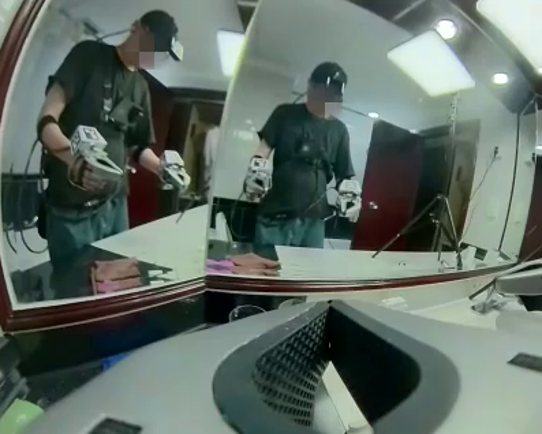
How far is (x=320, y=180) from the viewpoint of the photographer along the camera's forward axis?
3.454ft

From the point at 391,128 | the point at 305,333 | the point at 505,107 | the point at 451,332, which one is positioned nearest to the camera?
the point at 451,332

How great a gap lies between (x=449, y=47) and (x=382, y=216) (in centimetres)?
162.1

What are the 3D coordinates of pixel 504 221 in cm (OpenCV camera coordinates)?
(160.9, 8.3, 86.1)

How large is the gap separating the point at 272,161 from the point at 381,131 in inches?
53.09

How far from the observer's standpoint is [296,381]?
8.1 cm

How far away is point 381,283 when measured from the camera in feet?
1.66

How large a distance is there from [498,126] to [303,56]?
1723 mm

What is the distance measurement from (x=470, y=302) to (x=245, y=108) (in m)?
2.03

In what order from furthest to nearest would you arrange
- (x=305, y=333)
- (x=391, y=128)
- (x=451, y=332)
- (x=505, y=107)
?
1. (x=391, y=128)
2. (x=505, y=107)
3. (x=305, y=333)
4. (x=451, y=332)

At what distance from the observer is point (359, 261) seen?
39.97 inches

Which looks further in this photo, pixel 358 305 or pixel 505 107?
pixel 505 107

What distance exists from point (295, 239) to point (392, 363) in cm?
107.8

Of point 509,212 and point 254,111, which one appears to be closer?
point 509,212

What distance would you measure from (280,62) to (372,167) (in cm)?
131.2

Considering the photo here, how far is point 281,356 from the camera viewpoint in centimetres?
7.5

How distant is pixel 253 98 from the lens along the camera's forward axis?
1.69 metres

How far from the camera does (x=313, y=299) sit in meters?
0.49

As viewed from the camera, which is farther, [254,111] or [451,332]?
[254,111]

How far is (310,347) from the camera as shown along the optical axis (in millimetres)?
90

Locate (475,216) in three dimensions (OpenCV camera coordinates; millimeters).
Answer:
(1565, 34, 1095)

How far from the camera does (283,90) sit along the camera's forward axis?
1697 millimetres

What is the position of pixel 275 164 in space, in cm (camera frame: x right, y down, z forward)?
(1.5, -26.6, 103.5)
